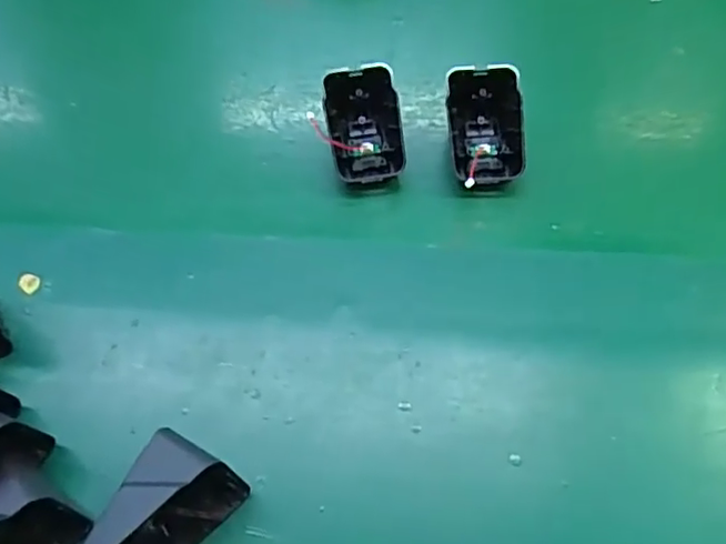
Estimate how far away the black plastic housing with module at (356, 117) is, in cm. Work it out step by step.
Edge pixels: (357, 67), (356, 186)
Real size ~ 7.3 cm
Apparent size = sqrt((357 - 356)**2 + (186 - 67)**2) = 119 px
Focal length ~ 630 px
Depth = focal length * real size / apparent size = 630 * 7.3 / 119 = 38.6 cm
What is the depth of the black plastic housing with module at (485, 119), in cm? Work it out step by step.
Edge pixels: (480, 67), (492, 186)
Real size ~ 7.3 cm
Apparent size = sqrt((492 - 480)**2 + (186 - 67)**2) = 120 px
Depth = focal length * real size / apparent size = 630 * 7.3 / 120 = 38.3 cm
